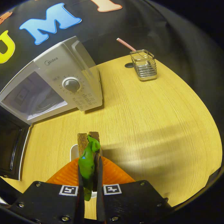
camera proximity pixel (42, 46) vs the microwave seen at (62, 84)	the microwave seen at (62, 84)
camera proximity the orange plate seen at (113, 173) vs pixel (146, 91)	the orange plate seen at (113, 173)
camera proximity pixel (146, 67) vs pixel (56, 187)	pixel (56, 187)
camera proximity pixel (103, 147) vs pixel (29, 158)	pixel (103, 147)
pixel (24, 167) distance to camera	28 centimetres
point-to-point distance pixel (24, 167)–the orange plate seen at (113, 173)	47 centimetres
